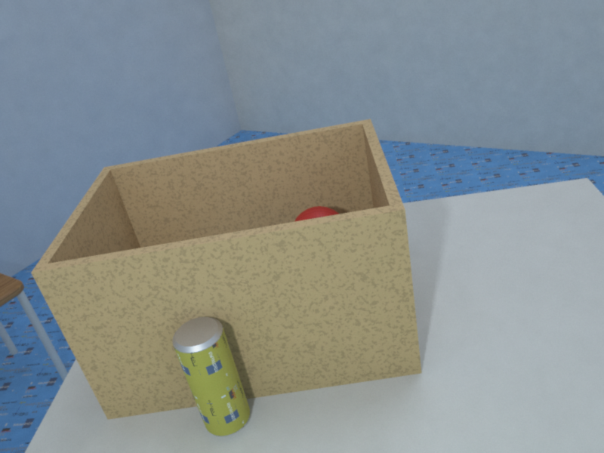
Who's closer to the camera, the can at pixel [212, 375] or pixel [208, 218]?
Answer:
The can at pixel [212, 375], it seems.
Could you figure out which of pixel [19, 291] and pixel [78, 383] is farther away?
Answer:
Pixel [19, 291].
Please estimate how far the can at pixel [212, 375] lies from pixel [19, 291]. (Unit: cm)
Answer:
It comes to 163.2 centimetres.
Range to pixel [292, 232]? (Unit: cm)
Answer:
I'd estimate 54.7 centimetres.
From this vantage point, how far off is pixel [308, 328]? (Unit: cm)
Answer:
That's 60.9 centimetres.
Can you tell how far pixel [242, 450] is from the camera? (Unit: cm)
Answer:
The depth is 60.0 centimetres.
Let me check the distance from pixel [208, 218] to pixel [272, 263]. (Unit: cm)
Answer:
28.0 centimetres
